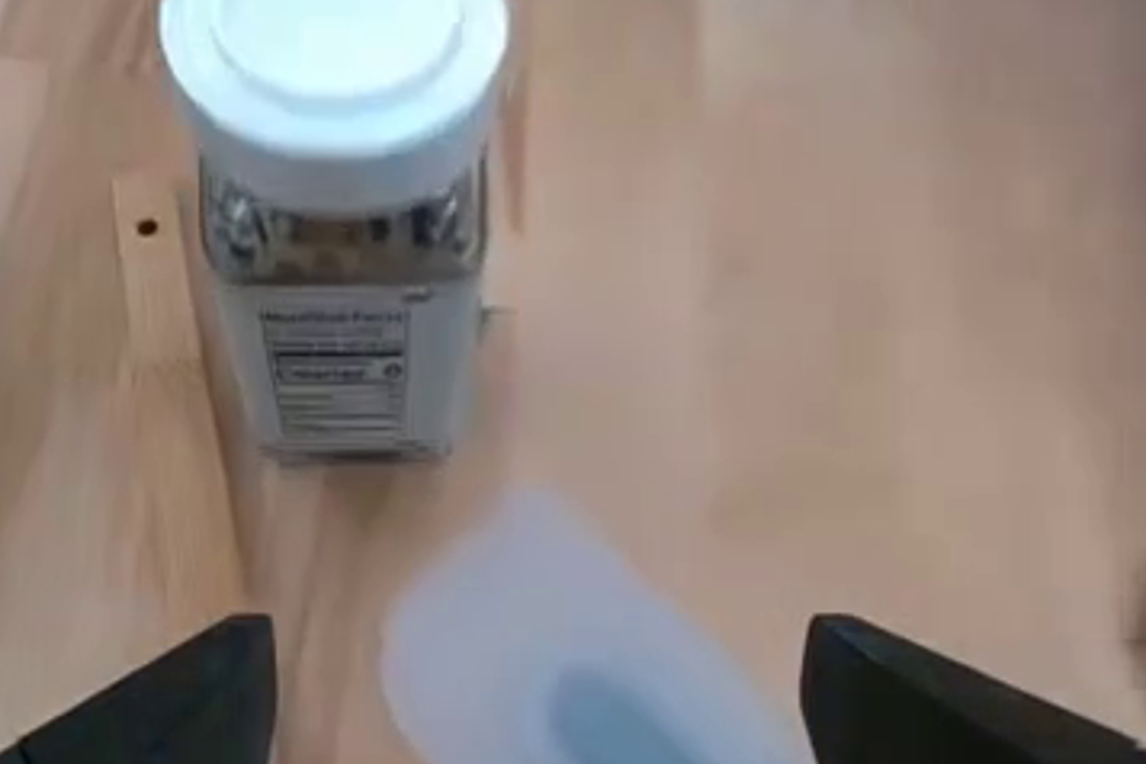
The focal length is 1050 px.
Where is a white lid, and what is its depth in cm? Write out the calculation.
Location: (332, 17)
Edges: (171, 67), (499, 67)
Span in the image = 499 − 171 = 328 px
True span ≈ 4.0 cm
Depth = focal length × true span ÷ span in the image = 1050 × 4.0 ÷ 328 = 12.8 cm
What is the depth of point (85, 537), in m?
0.214
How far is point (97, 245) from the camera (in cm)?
23.9
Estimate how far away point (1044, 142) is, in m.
0.263
